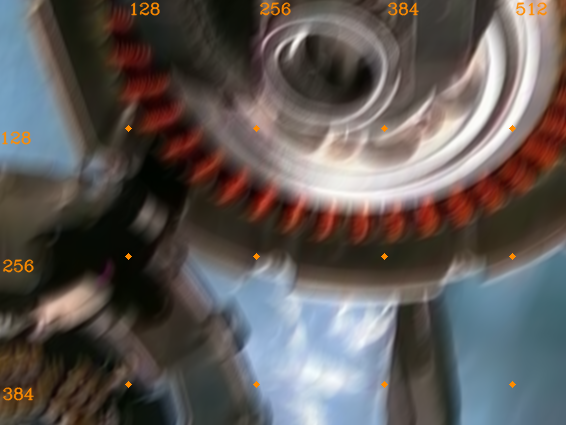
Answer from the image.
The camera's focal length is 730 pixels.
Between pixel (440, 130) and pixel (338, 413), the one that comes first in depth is pixel (440, 130).
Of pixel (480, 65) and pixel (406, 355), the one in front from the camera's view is pixel (480, 65).
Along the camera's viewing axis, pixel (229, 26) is 84 mm out.
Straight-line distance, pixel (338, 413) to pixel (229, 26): 169 mm.
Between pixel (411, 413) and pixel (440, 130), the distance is 74 mm.
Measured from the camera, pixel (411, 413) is 160 mm away.
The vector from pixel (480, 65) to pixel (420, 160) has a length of 20 mm.
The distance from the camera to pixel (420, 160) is 117 mm.
